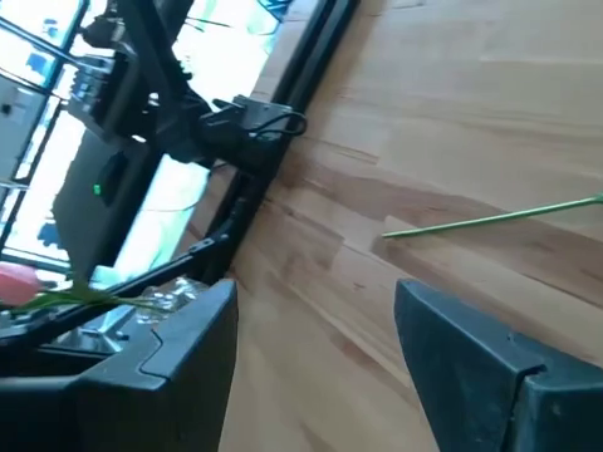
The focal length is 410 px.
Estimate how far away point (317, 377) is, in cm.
43.6
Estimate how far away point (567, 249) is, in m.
0.303
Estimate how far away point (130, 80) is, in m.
0.836
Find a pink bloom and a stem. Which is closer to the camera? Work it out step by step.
Pink bloom: pixel (4, 280), depth ≈ 29.1 cm
Stem: pixel (539, 211), depth ≈ 32.4 cm
Compare the depths: 29.1 < 32.4
Answer: pink bloom
